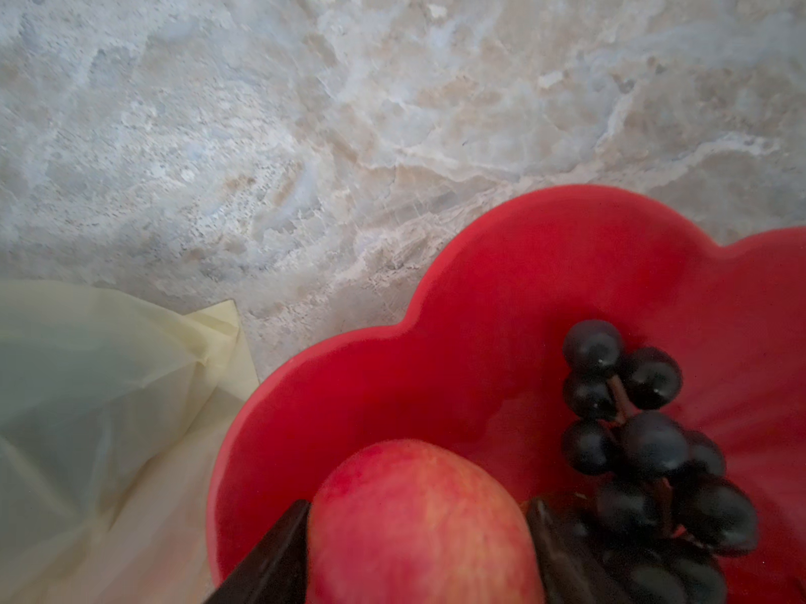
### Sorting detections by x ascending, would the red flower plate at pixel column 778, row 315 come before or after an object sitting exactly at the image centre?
After.

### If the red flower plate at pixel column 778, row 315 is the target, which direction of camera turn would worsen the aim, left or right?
Left.

